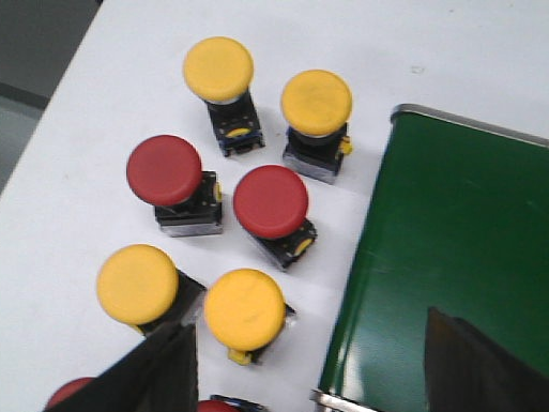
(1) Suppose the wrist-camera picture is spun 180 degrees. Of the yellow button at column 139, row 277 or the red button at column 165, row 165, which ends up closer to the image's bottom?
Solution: The red button.
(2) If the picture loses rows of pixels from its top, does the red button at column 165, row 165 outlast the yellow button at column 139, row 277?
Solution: No.
